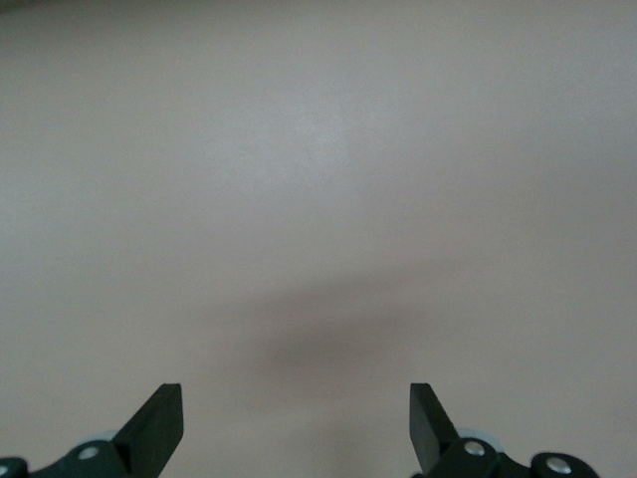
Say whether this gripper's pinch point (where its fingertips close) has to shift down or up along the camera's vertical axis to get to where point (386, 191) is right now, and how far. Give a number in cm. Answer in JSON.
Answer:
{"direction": "up", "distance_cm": 14.0}

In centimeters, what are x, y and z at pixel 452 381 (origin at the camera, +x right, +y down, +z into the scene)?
(21.0, 22.3, 61.7)

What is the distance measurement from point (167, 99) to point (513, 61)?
509 millimetres

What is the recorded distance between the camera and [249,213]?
584 mm

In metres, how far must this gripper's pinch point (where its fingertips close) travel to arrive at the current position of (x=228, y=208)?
0.45

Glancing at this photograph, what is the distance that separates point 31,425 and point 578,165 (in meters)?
0.96

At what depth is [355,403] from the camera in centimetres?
62.1

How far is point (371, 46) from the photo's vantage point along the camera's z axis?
556 millimetres

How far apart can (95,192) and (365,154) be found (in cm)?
41.2

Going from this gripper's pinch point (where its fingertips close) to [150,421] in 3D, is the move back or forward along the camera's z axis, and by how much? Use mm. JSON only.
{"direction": "back", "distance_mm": 41}

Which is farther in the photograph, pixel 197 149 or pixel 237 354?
pixel 237 354

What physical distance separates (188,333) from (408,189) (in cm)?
40.7

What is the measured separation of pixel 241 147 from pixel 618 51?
56.9cm

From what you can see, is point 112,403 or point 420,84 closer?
point 420,84

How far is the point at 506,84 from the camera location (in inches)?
22.19

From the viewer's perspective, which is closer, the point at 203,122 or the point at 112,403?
the point at 203,122

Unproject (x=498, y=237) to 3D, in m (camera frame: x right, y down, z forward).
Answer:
(0.271, -0.009, 0.590)

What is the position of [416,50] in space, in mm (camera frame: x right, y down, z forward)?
(138, -281, 557)

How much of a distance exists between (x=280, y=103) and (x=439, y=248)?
324mm

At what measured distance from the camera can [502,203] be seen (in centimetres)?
58.4

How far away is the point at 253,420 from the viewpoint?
0.62 m

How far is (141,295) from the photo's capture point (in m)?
0.60

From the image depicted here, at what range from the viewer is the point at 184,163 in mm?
575

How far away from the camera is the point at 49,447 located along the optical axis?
24.70 inches

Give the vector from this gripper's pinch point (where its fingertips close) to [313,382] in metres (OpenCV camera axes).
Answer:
(-0.003, 0.161, 0.452)
